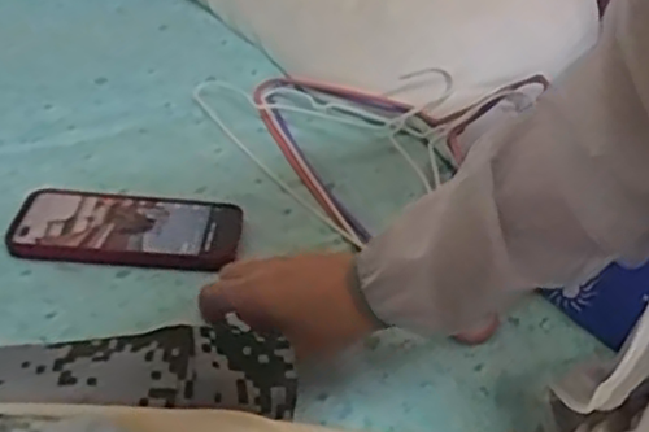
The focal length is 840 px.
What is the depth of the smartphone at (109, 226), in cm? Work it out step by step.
Edge pixels: (11, 221), (240, 239)
Actual size parallel to the image plane ≈ 17.9 cm
Size in pixels = √((240 − 11)² + (239 − 221)²) = 230 px
Distance = focal length × actual size / size in pixels = 840 × 17.9 / 230 = 65.4 cm
